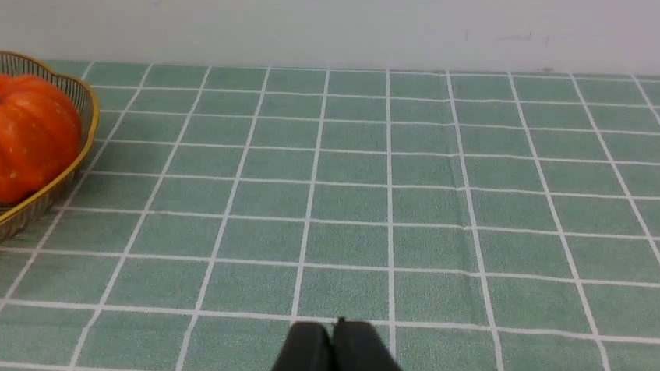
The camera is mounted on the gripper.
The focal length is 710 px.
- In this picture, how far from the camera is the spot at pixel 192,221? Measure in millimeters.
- 412 millimeters.
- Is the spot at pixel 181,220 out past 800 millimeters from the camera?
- No.
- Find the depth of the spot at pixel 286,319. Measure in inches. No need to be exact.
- 14 inches.
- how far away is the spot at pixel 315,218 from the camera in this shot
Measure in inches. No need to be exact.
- 16 inches.
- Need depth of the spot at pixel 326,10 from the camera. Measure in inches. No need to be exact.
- 22 inches.
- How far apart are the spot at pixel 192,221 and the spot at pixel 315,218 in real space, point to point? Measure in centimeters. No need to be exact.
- 7 centimeters.
